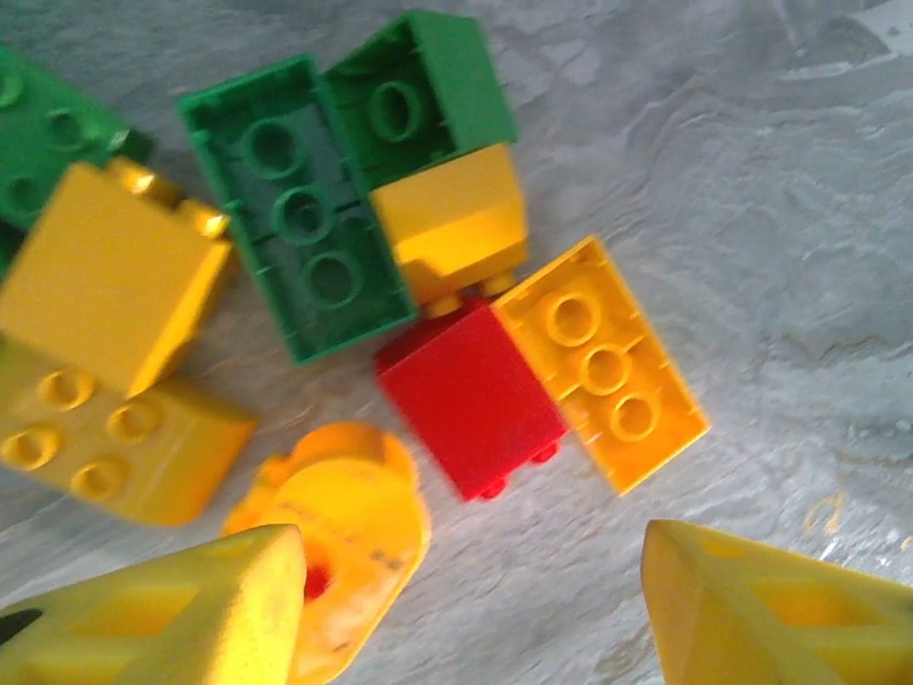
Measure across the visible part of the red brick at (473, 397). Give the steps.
Physical span: about 3.0 cm
Edges: (419, 436), (525, 361)
Apparent span = sqrt((525 - 419)^2 + (436 - 361)^2) = 130 px
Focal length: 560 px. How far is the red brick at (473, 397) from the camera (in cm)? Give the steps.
Distance = focal length * physical span / apparent span = 560 * 3.0 / 130 = 12.9 cm
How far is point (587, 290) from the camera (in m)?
0.14
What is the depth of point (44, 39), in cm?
13.3
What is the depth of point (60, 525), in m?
0.15
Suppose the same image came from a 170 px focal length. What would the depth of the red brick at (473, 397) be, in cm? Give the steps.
Distance = focal length * physical span / apparent span = 170 * 3.0 / 130 = 3.9 cm
